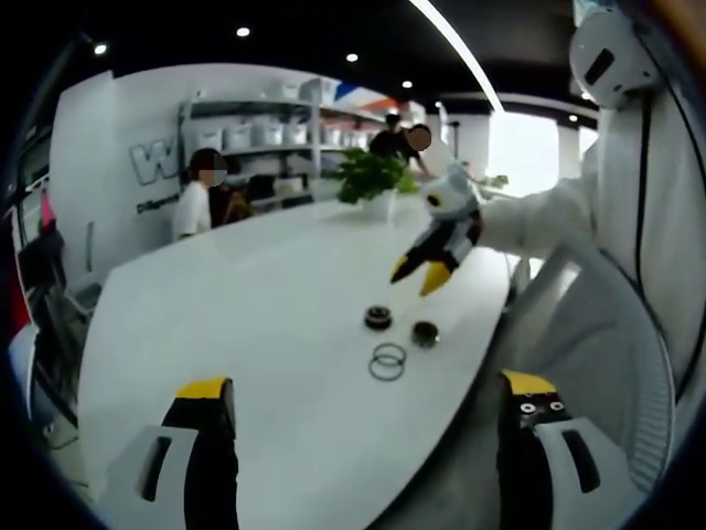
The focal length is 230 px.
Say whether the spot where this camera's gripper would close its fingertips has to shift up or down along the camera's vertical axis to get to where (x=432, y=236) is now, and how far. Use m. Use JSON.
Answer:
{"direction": "up", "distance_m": 0.110}

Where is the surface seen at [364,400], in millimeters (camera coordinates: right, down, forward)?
(5, 146, 234)

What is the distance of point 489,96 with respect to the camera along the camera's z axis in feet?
9.308

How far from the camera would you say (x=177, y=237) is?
1.002m

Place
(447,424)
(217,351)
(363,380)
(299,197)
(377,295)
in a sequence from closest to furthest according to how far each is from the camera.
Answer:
(447,424)
(363,380)
(217,351)
(377,295)
(299,197)

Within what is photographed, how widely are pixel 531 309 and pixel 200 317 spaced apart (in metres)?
0.577

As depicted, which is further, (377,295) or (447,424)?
(377,295)

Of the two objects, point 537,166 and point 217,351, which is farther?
point 537,166

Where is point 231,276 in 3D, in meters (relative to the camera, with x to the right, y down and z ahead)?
(-0.320, 0.016, 0.518)

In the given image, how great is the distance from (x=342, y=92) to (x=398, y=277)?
3798 millimetres

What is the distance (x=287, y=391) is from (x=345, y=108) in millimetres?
3109

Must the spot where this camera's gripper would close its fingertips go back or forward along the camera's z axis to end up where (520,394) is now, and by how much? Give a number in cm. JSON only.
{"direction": "back", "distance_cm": 4.3}

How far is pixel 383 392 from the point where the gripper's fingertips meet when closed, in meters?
0.155

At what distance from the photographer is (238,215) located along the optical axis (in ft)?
5.330

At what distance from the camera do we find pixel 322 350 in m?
0.309

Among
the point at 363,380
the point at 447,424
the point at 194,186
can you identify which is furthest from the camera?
the point at 194,186

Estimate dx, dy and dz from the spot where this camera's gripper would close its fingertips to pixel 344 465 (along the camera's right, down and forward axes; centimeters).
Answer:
(-1.8, 12.3, 4.6)

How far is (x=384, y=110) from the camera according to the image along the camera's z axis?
11.507ft

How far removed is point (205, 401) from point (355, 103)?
4170 millimetres

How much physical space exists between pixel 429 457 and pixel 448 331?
7.89 inches

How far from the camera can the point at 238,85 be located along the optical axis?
1608 millimetres

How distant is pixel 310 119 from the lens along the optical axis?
7.732 feet

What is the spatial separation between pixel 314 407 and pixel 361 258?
1.381ft

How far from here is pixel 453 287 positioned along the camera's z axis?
45.7 cm

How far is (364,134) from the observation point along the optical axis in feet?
9.951

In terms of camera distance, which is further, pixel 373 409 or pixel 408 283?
pixel 408 283

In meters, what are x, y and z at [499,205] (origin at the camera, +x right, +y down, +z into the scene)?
(0.232, -0.107, 0.333)
